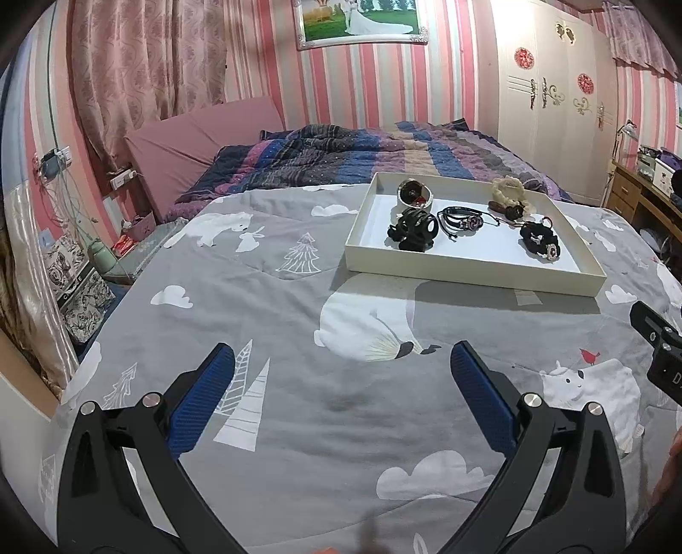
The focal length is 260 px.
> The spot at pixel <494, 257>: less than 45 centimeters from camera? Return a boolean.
true
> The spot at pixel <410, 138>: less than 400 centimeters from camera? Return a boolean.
true
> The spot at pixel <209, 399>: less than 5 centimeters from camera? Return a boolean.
false
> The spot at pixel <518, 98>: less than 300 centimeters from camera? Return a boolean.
true
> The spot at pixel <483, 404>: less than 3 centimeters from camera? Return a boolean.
false
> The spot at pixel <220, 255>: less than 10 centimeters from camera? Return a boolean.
false
